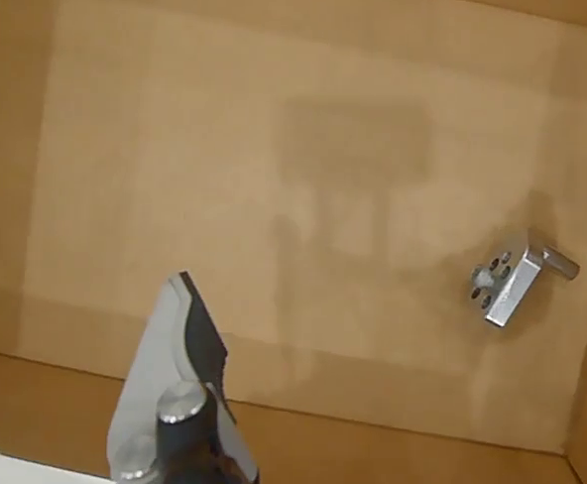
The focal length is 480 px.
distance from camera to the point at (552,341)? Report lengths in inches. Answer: 7.9 in
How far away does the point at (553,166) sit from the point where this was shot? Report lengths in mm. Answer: 194 mm
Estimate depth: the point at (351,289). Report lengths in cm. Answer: 22.0 cm
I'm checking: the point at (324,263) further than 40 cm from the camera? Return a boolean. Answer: false
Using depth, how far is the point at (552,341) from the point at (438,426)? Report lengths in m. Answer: 0.068 m
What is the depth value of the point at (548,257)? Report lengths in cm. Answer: 18.6 cm
